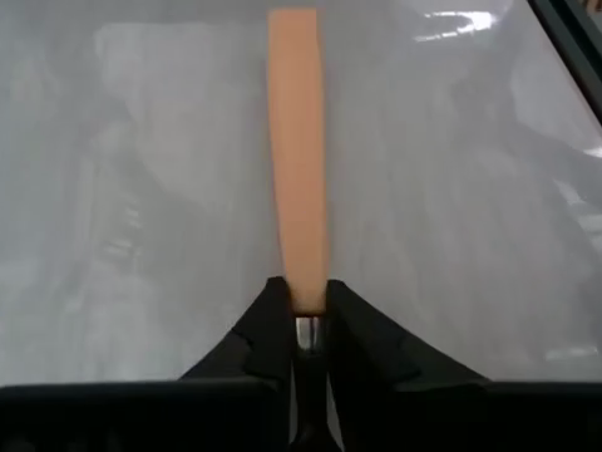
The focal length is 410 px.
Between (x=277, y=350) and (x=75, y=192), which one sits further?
(x=75, y=192)

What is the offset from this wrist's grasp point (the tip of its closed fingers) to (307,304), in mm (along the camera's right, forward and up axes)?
(0, -16, 2)

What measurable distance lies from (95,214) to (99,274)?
17mm

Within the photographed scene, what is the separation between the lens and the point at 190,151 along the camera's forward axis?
0.112 meters

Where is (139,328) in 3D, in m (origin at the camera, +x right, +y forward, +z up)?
(-0.040, 0.097, -0.025)

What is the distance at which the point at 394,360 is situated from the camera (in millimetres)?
66

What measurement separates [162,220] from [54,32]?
0.076 metres

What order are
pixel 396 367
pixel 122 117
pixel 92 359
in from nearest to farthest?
pixel 396 367
pixel 92 359
pixel 122 117

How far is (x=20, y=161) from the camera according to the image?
0.108 metres

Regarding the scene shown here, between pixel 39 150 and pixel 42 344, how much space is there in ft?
0.176

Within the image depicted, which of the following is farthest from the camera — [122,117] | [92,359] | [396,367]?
[122,117]

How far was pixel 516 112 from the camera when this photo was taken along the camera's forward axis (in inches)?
4.71

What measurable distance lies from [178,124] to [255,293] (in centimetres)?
5.4

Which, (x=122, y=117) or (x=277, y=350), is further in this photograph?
(x=122, y=117)

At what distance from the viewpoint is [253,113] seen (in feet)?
0.385

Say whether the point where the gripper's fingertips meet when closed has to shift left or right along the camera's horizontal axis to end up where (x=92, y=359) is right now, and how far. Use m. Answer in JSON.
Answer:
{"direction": "left", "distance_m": 0.052}

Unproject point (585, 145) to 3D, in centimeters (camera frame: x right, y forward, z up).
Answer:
(7.7, 11.6, 2.2)

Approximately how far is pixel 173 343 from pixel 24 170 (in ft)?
0.217

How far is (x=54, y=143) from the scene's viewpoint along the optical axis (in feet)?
0.361

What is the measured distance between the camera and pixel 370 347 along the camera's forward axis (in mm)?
72

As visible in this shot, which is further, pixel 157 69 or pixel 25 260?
pixel 157 69

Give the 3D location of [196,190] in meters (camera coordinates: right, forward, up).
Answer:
(-0.029, 0.109, 0.010)

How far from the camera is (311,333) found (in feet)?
0.311

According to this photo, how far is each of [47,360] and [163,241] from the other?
4.0 centimetres

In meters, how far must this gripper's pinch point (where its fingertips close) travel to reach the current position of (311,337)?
0.016

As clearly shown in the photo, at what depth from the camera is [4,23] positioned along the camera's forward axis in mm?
125
